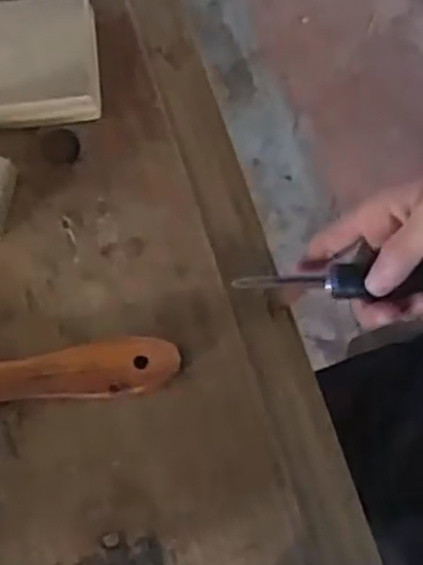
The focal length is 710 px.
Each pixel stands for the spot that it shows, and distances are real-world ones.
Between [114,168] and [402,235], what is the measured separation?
0.162 metres

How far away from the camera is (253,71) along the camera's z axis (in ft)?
4.458

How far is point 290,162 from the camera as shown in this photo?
125.8 cm

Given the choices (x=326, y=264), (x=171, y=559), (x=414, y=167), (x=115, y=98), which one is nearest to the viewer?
(x=171, y=559)

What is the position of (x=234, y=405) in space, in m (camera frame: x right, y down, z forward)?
(0.012, 0.063, 0.359)

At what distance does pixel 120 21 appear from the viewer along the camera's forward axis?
434 millimetres

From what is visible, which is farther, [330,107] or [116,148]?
[330,107]

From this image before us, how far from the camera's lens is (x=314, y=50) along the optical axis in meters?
1.359

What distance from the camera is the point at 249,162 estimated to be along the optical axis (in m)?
1.254

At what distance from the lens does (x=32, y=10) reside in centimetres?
41.8

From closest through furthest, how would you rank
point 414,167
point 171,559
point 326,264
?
point 171,559 < point 326,264 < point 414,167

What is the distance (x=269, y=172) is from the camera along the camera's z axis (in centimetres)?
125.5

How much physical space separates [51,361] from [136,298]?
0.174ft

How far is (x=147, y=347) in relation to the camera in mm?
362

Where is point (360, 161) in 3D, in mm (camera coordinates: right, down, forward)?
(262, -209, 1258)

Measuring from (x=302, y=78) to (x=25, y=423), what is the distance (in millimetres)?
1115

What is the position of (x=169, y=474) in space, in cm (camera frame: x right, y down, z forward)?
(-2.1, 9.6, 35.3)

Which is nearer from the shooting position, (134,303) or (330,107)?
(134,303)

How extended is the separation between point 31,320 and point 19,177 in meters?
0.080

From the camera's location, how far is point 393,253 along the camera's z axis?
0.346 meters

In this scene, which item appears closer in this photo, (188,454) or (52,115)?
(188,454)

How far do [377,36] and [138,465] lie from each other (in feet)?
3.772

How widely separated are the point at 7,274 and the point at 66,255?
0.033 meters
